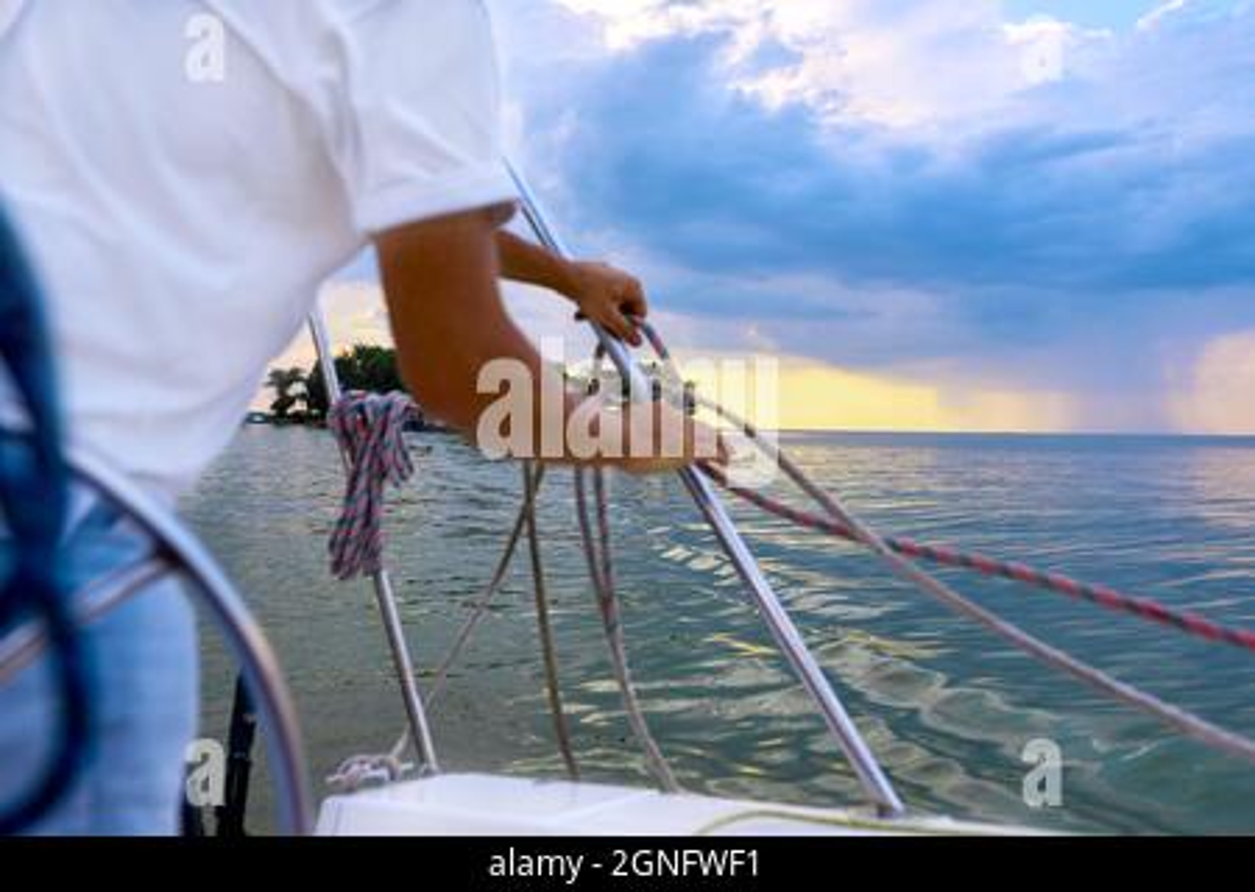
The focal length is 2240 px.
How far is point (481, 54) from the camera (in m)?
2.142
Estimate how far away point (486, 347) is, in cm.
225.6
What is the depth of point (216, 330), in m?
2.099
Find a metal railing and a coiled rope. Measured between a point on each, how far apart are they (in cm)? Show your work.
Metal railing: pixel (743, 561), depth ≈ 318.1 cm
Coiled rope: pixel (366, 475), depth ≈ 326.6 cm
Difference in the image plane ≈ 55.9 cm
Depth difference = 326.6 − 318.1 = 8.5 cm
Distance = √(difference in the image plane² + depth difference²) = √(55.9² + 8.5²) = 56.5 cm
